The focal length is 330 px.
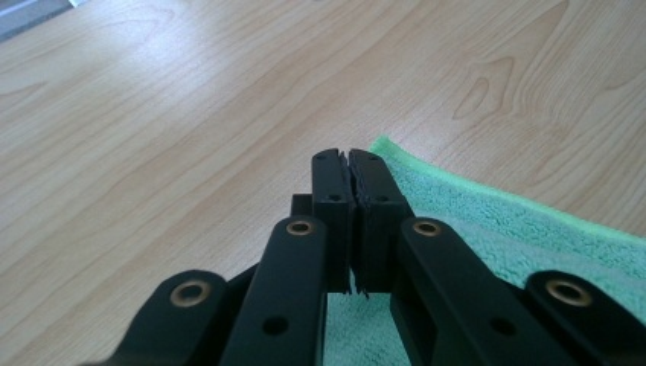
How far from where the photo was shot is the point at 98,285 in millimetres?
133

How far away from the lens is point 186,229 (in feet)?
0.472

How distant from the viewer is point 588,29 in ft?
0.662

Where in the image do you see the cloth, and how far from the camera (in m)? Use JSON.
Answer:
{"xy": [534, 221], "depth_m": 0.147}

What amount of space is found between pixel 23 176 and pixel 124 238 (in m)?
0.063

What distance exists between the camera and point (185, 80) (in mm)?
181

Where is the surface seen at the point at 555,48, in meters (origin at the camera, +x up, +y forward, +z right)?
(0.080, 0.195, 0.138)

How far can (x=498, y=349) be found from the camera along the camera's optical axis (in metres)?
0.047

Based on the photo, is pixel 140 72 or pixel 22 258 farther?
pixel 140 72

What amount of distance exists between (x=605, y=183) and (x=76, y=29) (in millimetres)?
299

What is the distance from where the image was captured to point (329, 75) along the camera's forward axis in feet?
0.601

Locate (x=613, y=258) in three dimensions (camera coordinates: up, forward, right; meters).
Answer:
(-0.032, 0.139, 0.123)

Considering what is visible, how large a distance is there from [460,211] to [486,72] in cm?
8.9

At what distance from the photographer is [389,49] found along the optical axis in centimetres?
19.2

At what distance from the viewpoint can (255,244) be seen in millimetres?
141

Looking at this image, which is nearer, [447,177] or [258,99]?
[447,177]

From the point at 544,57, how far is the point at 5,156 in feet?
0.954
